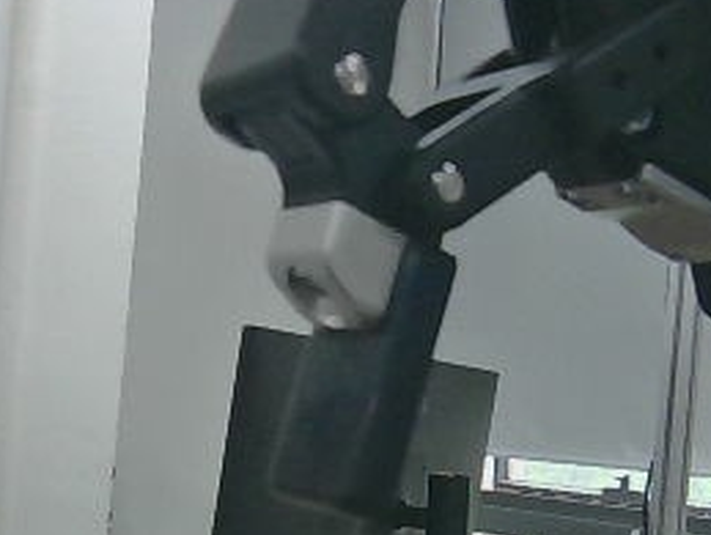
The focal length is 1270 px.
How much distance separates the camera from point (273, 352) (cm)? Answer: Approximately 104 cm
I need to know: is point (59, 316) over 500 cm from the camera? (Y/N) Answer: N
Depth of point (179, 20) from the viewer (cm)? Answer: Approximately 250 cm
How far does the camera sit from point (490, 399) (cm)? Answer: Approximately 145 cm
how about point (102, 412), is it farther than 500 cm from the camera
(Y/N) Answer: N
